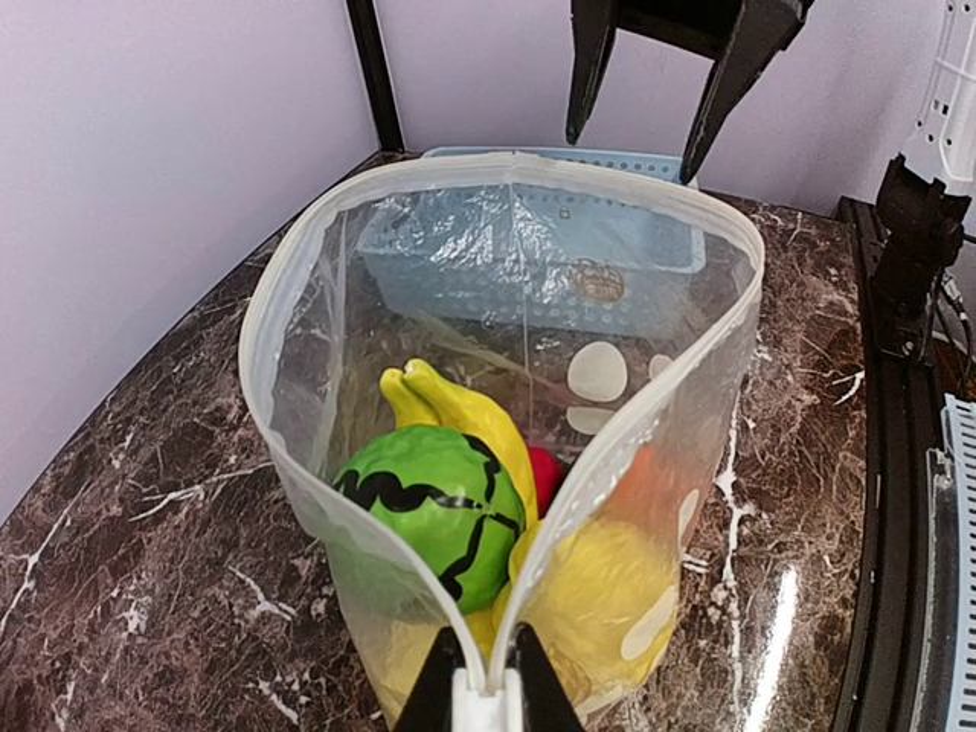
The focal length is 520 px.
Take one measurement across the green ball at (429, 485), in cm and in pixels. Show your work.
True span ≈ 6.4 cm
Edge pixels: (381, 438), (507, 561)
Span in pixels = √((507 - 381)² + (561 - 438)²) = 176 px
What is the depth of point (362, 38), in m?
0.708
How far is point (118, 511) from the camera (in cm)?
38.0
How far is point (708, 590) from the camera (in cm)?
28.4
